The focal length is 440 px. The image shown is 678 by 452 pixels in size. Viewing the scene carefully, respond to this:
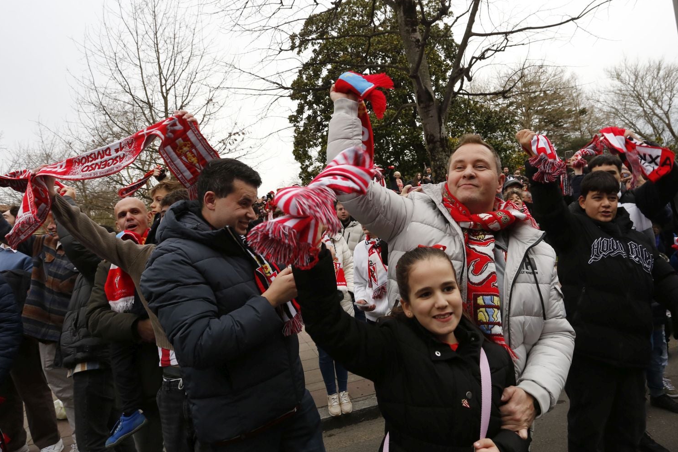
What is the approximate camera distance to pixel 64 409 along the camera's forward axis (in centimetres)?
489

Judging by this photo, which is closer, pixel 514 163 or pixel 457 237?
pixel 457 237

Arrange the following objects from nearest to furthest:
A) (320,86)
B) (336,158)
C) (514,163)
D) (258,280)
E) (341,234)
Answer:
(336,158), (258,280), (341,234), (320,86), (514,163)

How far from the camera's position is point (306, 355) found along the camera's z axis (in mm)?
6370

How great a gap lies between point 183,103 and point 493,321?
368 inches

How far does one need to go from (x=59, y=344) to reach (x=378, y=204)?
363 cm

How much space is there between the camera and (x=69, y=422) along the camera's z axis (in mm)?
4047

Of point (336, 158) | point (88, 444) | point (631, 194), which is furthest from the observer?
point (631, 194)

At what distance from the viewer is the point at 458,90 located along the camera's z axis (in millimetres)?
6858

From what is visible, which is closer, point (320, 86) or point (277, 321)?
point (277, 321)

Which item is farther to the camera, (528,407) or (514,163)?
(514,163)

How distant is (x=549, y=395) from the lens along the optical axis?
64.6 inches

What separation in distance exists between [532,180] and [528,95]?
603 cm

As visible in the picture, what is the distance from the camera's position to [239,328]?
1759 millimetres

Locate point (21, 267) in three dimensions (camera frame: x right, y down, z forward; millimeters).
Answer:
(-3196, 422, 4644)

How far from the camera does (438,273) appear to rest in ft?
5.05

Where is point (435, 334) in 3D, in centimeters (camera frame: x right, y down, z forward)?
(36, 40, 161)

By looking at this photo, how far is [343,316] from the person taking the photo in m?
1.43

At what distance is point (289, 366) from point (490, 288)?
3.30 feet

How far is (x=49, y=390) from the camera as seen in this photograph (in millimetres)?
4503

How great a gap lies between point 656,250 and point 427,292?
7.04 feet

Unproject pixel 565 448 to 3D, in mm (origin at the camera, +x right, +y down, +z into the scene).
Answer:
(1826, 1789, 3497)

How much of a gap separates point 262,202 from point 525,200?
5.96 m
